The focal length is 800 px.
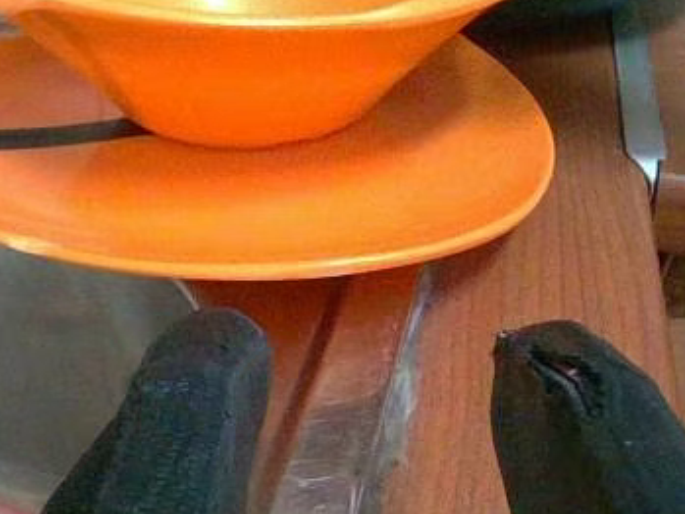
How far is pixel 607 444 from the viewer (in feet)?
0.238

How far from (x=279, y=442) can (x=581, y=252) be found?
0.112 m

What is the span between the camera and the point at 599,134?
29.5 cm

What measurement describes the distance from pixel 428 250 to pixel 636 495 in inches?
4.92

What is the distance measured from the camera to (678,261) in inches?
12.36

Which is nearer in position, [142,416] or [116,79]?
[142,416]

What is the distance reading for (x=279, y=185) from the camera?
23.5 cm

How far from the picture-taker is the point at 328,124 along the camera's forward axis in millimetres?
247

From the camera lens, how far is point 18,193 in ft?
0.721

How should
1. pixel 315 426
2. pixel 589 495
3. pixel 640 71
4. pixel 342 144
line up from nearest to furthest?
1. pixel 589 495
2. pixel 315 426
3. pixel 342 144
4. pixel 640 71

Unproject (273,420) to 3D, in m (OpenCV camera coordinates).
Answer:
(-0.015, 0.037, 0.175)

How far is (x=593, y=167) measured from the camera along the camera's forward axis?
0.273 metres

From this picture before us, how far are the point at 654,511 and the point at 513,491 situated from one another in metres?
0.032

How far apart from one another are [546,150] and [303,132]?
73mm

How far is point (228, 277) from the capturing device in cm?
18.1

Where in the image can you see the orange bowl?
(240, 10)

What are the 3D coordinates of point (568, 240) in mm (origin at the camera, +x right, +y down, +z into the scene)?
(66, -5, 237)

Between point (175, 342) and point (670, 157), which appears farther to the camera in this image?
point (670, 157)
